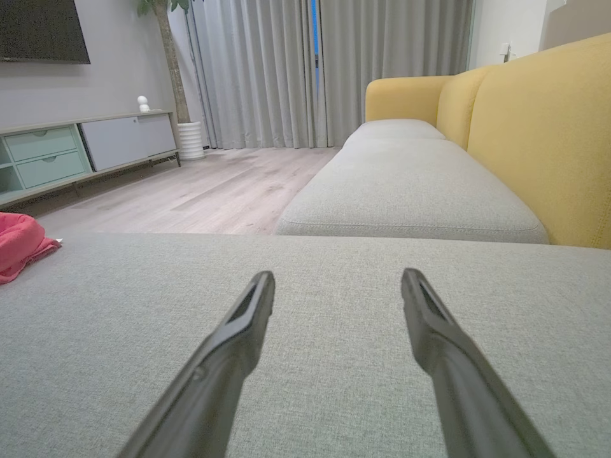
**Question:** What's the depth of the spot at <120, 83> in this frame? Measure in centimetres.
**Answer:** 284.3

**Question:** What's the depth of the spot at <122, 380> in this frame? Measure in centimetres.
**Answer:** 23.5

**Question:** What's the depth of the spot at <55, 140> in this frame? Measure in centimetres.
**Answer:** 199.2

**Question:** What's the depth of the spot at <214, 49> in this frame? Measure in centimetres.
**Answer:** 365.2

**Question:** What's the depth of the spot at <309, 409> in this frame? Measure in centimetres.
**Answer:** 19.5

